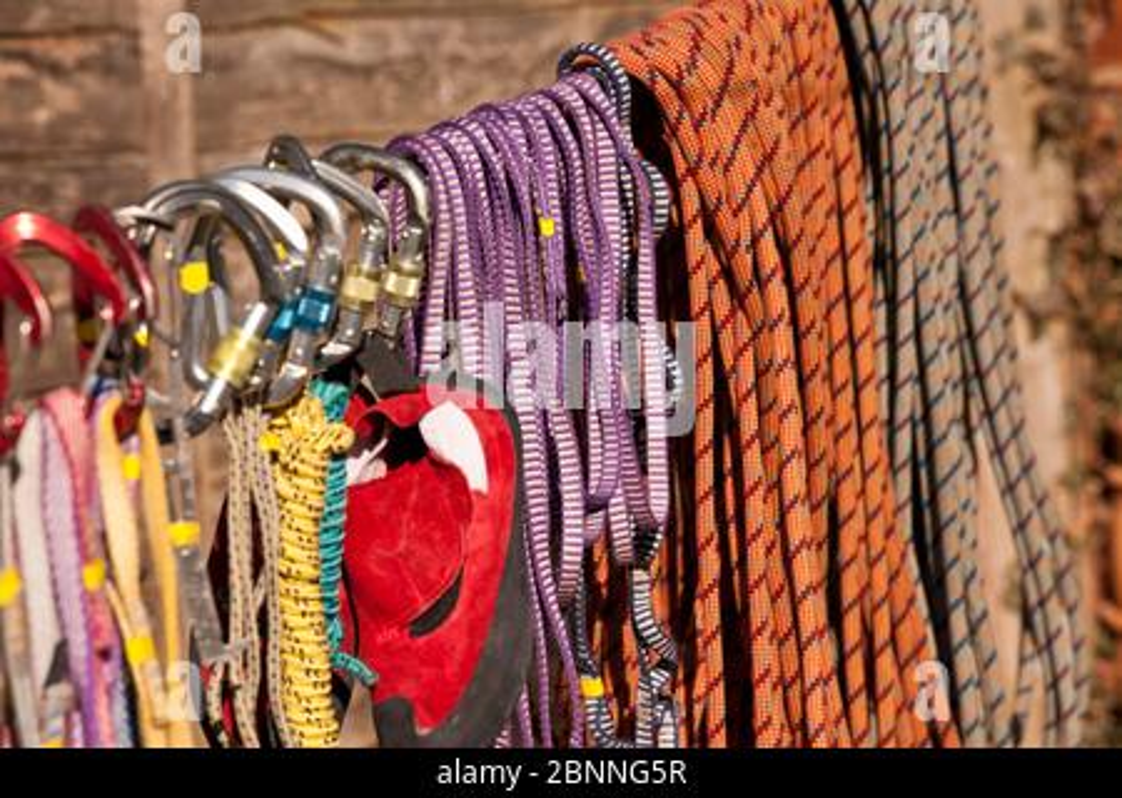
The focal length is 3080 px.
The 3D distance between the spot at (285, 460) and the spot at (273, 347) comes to 0.2 ft.
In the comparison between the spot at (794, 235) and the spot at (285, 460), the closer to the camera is the spot at (285, 460).
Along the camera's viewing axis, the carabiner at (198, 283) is 4.9 ft out.
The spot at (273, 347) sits 4.9 ft from the camera.
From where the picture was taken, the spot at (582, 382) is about 5.6 ft away.
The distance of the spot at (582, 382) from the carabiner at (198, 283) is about 0.9 ft.
